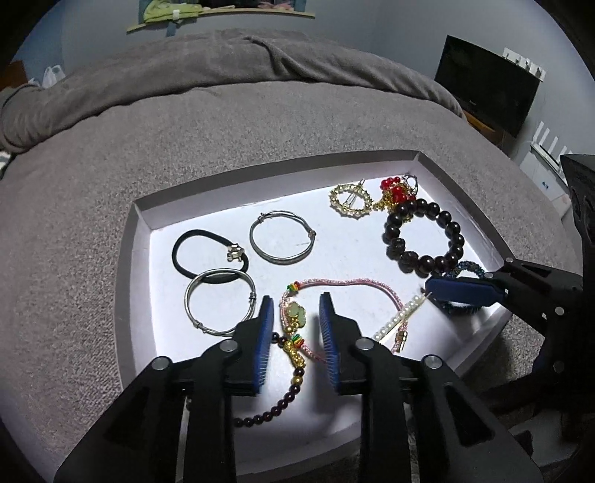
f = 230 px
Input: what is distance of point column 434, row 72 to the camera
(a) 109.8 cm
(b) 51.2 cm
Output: a
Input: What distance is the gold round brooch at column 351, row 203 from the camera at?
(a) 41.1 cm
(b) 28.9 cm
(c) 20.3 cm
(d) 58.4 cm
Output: c
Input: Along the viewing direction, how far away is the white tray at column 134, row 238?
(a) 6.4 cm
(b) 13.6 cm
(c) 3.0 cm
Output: b
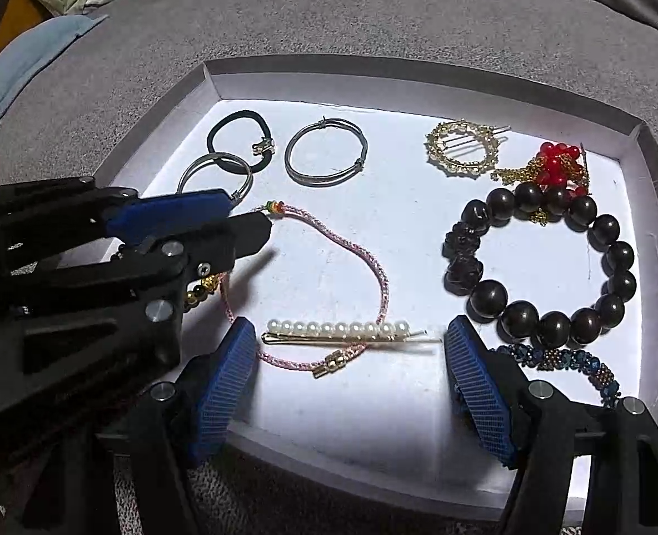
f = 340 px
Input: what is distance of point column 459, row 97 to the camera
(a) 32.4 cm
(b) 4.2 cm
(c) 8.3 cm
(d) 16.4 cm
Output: d
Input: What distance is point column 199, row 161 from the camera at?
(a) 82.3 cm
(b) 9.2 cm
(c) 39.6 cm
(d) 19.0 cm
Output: d
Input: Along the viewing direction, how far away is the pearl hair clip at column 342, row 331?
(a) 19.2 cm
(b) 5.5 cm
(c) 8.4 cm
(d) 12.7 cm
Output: d
